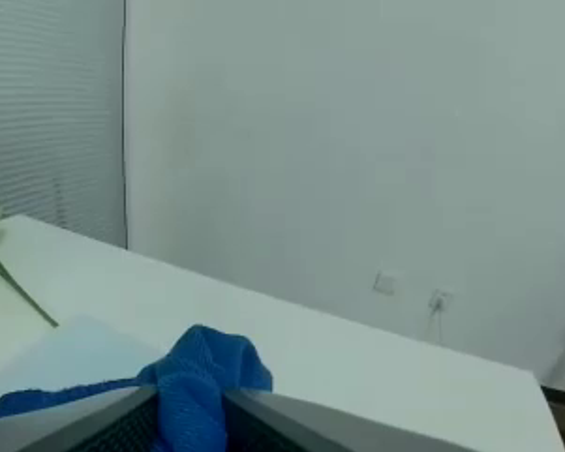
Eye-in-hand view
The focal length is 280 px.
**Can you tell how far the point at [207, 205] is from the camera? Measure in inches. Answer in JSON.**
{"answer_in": 44.2}

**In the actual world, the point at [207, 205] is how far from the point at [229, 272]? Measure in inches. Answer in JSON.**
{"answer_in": 12.7}

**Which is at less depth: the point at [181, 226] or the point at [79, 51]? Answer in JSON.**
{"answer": "point at [79, 51]"}

